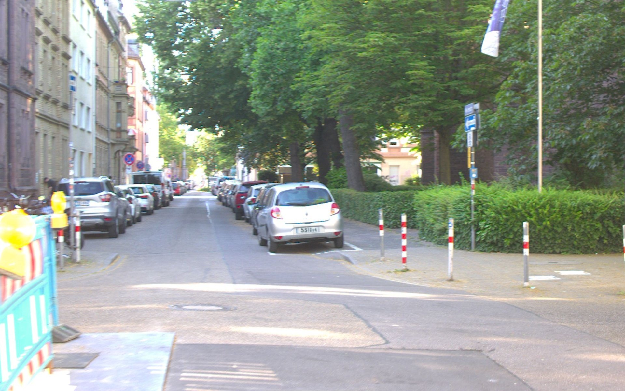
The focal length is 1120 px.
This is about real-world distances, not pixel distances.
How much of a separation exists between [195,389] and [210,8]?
1861 inches

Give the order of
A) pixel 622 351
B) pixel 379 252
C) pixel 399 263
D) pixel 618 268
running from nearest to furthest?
pixel 622 351 → pixel 618 268 → pixel 399 263 → pixel 379 252

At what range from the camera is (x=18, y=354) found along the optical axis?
256 inches

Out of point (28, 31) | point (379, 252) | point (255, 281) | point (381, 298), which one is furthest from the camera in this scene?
point (28, 31)

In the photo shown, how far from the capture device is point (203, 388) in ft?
25.6

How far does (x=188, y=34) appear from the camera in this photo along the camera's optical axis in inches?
2377

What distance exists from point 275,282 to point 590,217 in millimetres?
7551

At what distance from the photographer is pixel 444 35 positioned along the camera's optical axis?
3319 centimetres

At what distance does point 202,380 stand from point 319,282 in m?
8.55

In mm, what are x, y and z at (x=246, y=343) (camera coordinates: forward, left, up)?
(9767, 560, -1325)

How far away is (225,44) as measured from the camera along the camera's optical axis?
53.0 metres

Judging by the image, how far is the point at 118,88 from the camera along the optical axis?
7889 cm

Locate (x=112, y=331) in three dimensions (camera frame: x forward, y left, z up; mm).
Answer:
(10508, 1867, -1306)

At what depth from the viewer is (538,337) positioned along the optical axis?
10765 millimetres

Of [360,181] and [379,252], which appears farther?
[360,181]

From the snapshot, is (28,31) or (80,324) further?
(28,31)

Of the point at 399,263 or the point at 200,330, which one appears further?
the point at 399,263

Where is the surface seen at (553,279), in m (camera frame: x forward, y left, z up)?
(17.55, -3.83, -1.38)

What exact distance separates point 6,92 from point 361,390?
102ft

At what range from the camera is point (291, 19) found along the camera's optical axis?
38.1 metres

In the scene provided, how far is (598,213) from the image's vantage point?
2116 centimetres

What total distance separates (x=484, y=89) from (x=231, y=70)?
67.4 ft

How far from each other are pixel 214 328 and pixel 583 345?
348 cm
